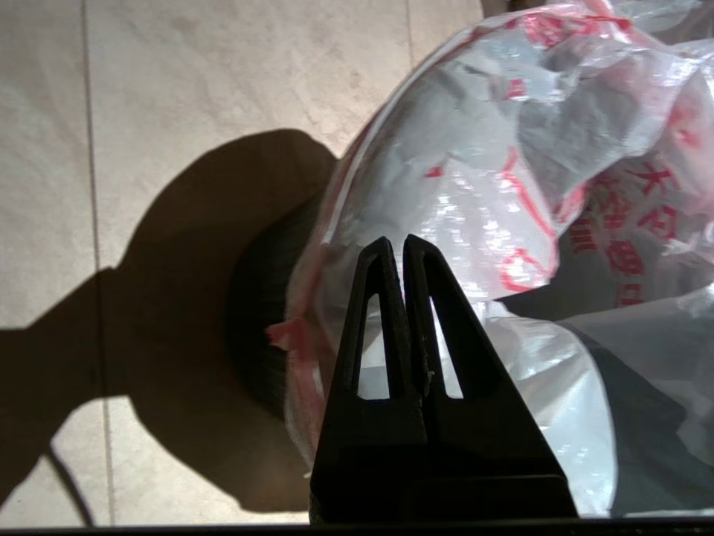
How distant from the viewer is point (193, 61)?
39.7cm

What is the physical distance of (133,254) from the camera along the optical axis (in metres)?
0.367

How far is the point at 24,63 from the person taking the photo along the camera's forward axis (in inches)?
13.45

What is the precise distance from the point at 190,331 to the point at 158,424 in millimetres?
74

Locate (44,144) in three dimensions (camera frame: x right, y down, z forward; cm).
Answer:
(-22.3, -8.8, 34.4)

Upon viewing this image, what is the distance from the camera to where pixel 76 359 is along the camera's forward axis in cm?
34.3

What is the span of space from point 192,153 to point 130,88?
6.5 cm

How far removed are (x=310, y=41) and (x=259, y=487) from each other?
1.309ft

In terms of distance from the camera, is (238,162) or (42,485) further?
(238,162)

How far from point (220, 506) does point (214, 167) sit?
276 mm

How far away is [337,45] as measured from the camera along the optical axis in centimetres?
46.0

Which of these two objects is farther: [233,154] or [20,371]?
[233,154]

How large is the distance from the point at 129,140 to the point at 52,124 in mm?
51

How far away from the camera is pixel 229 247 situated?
1.324ft

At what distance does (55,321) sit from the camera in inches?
13.33

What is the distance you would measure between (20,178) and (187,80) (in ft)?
0.476

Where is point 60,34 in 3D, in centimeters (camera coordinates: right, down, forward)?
(-21.7, -17.1, 35.4)

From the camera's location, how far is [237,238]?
1.334 feet

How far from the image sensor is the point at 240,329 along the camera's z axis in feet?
1.276

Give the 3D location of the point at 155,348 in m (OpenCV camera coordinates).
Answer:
(-0.155, 0.062, 0.370)
